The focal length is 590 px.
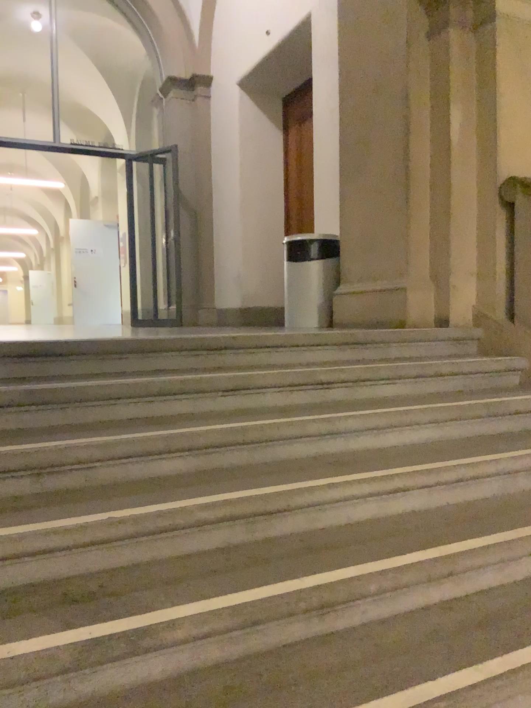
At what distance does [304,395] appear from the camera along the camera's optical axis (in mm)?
2582

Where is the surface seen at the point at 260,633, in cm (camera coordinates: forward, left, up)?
(152, 1, -75)

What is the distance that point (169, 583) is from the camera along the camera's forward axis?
1.55 meters

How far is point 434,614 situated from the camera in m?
1.69

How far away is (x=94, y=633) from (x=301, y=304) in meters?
3.44

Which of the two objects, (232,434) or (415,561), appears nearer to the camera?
(415,561)

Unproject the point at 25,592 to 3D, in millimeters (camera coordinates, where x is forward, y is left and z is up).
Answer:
(1519, 620, -636)

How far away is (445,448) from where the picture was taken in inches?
93.4

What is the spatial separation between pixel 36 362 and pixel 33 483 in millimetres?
717

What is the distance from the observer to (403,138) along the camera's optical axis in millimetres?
3496

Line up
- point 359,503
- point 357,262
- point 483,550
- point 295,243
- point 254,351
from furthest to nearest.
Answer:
point 295,243, point 357,262, point 254,351, point 359,503, point 483,550

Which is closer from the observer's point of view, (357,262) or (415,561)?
(415,561)

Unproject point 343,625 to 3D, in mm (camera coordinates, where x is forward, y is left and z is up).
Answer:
(1613, -216, -767)

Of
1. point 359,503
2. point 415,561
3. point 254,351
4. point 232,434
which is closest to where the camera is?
point 415,561

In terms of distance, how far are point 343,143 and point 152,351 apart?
2.21 meters

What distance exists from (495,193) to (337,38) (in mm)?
1634

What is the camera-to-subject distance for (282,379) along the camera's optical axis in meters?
2.69

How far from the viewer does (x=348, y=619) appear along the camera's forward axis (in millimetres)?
1628

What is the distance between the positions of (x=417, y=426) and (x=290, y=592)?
1.15m

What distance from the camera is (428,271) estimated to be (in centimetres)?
351

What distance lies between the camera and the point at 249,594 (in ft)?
4.86

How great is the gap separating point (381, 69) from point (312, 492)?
9.54 ft

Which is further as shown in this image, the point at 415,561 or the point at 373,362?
the point at 373,362
